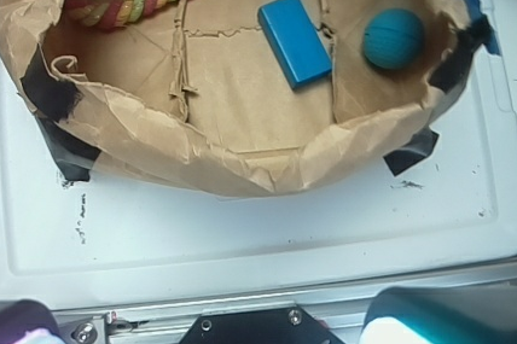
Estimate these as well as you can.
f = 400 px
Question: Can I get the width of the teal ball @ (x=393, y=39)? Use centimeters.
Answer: Probably around 4 centimeters.

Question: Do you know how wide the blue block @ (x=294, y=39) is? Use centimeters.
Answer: Something like 3 centimeters.

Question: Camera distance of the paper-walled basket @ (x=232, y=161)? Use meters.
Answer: The depth is 0.16 meters.

